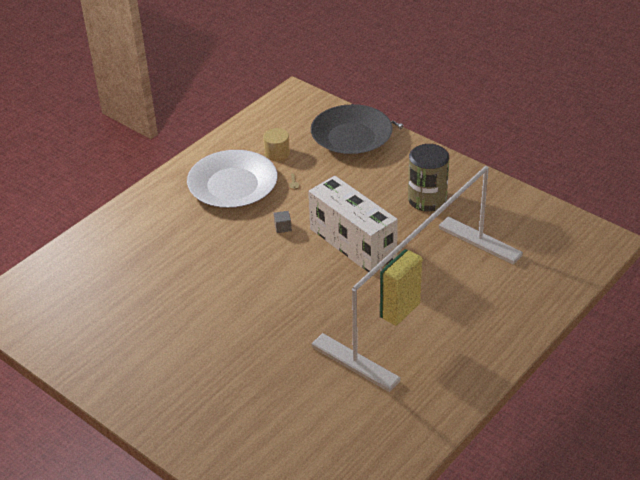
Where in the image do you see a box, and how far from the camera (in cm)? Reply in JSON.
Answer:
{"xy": [352, 223], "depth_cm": 200.4}

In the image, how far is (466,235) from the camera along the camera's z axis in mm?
2089

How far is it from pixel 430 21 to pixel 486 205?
6.712ft

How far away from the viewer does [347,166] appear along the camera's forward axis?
2.266m

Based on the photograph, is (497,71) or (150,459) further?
(497,71)

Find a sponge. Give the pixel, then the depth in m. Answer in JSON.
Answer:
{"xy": [400, 287], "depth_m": 1.816}

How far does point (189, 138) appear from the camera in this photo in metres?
3.617

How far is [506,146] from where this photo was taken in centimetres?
354.1

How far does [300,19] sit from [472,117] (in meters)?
0.825

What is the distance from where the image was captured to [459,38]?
3998 mm

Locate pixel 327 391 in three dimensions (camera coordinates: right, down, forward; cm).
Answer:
(1.2, 24.2, 184.2)

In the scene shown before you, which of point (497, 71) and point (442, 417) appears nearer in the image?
point (442, 417)

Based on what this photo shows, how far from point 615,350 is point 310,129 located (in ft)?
3.571

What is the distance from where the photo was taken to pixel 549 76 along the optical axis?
12.506ft

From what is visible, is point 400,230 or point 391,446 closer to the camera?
point 391,446

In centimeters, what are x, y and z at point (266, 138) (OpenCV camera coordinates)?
(-10.5, -20.0, 226.8)

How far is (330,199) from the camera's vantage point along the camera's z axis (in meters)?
2.049

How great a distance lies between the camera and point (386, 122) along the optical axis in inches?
91.89

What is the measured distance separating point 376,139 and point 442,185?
24.6 cm
